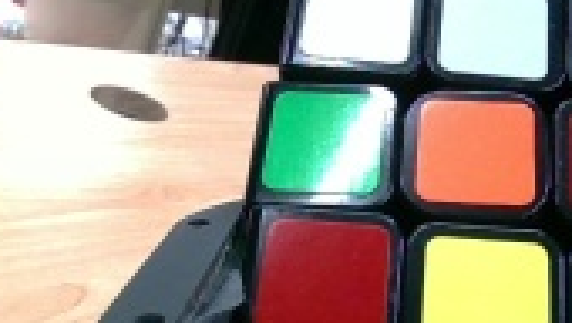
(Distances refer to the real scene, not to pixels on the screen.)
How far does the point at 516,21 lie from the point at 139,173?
1.072 ft

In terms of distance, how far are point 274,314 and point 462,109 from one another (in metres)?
0.036

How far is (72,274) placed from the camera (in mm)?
305

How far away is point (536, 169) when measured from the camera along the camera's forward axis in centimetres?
8.9

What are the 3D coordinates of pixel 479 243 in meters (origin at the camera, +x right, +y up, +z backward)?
(0.023, -0.010, -0.085)

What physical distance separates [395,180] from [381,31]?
0.072 ft

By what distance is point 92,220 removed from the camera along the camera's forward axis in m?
0.347

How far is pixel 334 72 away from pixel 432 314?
36mm

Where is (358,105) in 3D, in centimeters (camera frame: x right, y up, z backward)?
(1.0, 0.7, -9.8)

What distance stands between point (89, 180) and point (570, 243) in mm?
323

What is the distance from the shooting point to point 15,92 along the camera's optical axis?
1.446 feet

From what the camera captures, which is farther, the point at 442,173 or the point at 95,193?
the point at 95,193

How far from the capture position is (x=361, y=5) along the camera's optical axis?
0.104 m

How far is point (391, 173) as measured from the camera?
0.093 metres

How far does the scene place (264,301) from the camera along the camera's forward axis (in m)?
0.088

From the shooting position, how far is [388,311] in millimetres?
84

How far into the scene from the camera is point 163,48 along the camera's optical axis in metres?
2.019

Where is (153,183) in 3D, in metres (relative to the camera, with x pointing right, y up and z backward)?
(-0.068, -0.013, -0.402)

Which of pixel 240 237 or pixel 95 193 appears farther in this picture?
pixel 95 193

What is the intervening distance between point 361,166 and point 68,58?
1.498 ft
